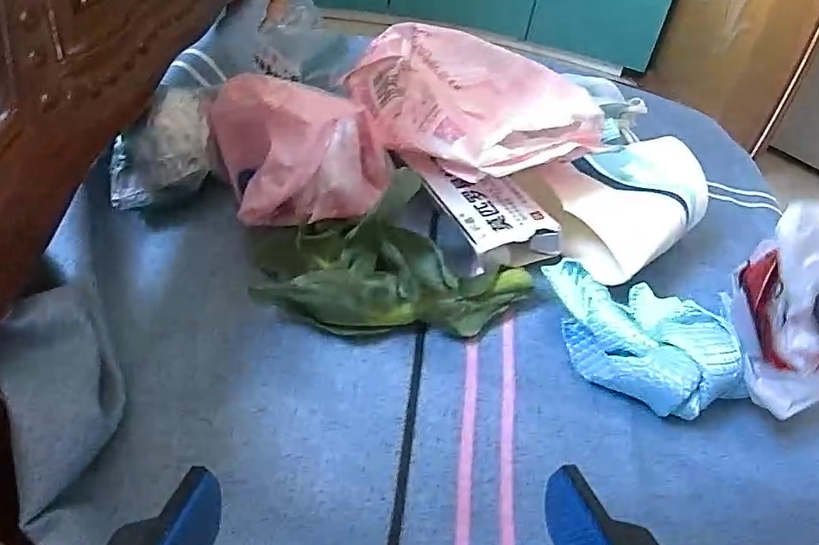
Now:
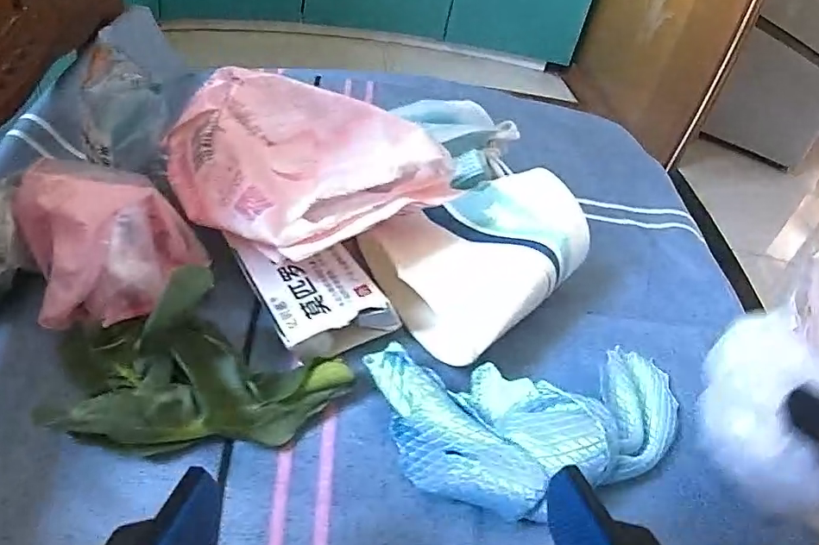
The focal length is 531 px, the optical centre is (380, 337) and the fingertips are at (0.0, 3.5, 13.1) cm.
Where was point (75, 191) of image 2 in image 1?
[295, 96]
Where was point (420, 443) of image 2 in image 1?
[591, 342]
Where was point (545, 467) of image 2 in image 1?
[698, 363]
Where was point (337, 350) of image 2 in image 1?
[514, 264]
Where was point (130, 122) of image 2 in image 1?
[322, 56]
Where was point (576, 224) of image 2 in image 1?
[700, 185]
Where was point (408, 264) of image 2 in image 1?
[571, 199]
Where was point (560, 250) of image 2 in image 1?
[689, 202]
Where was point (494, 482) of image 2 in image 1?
[654, 375]
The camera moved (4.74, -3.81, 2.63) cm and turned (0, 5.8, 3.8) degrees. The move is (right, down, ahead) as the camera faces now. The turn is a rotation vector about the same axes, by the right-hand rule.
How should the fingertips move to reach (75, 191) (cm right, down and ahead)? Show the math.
In image 1: (295, 96)
Lens distortion: too large to triangulate
Depth ≈ 15.2 cm
Right of the camera ≈ -10.3 cm
Down from the camera ≈ -4.9 cm
Offset = (right, down, depth) - fingertips = (-10.3, -4.9, 15.2) - (0.0, 3.5, 13.1) = (-10.3, -8.4, 2.1) cm
Would closing now pinch that exact spot? no
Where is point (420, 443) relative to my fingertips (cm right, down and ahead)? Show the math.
In image 1: (591, 342)
Lens distortion: small
With the camera's turn undone = (591, 342) rotated by (0, -5.8, -3.8) degrees = (531, 330)
Parallax in y = 330 - 443 = -113 px
Pixels from centre = 330 - 337 = -7 px
Depth = (focal length * move down - pixels from centre * move ahead) / parallax = (531 * (-3.81) - (-7) * 2.63) / (-113) = (-2023.11 - (-18.41)) / (-113) = -2004.7 / (-113) = 17.7 cm
Right of the camera = (x - centre x) * depth / focal length = (420 - 380) * 17.7 / 531 = 1.3 cm
Down from the camera = (y - centre y) * depth / focal length = (443 - 337) * 17.7 / 531 = 3.5 cm
Offset = (right, down, depth) - fingertips = (1.3, 3.5, 17.7) - (0.0, 3.5, 13.1) = (1.3, 0.0, 4.6) cm
Would closing now pinch that exact spot? no
